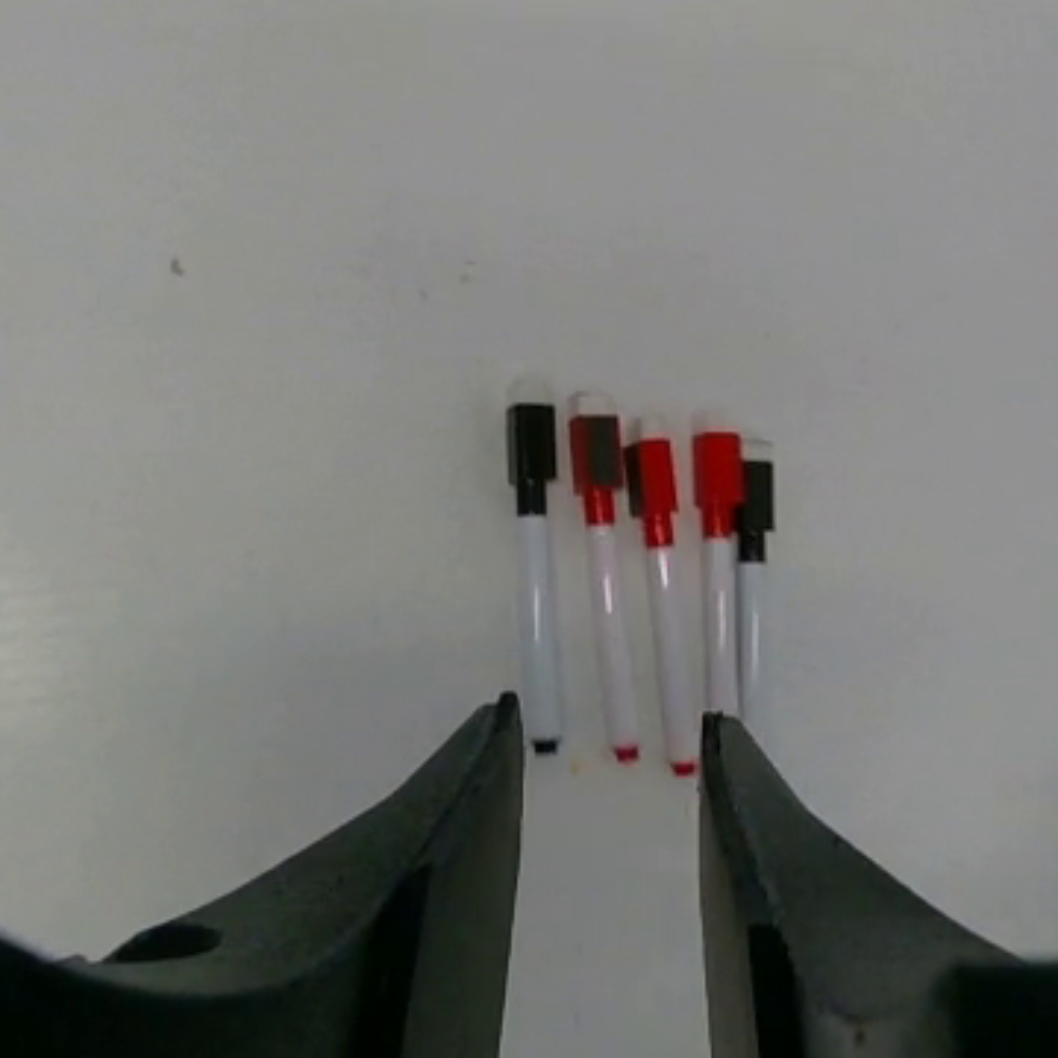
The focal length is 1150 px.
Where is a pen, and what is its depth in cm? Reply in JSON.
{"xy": [595, 415], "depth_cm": 35.4}
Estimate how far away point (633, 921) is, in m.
0.36
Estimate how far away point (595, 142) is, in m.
0.37
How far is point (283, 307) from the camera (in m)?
0.33
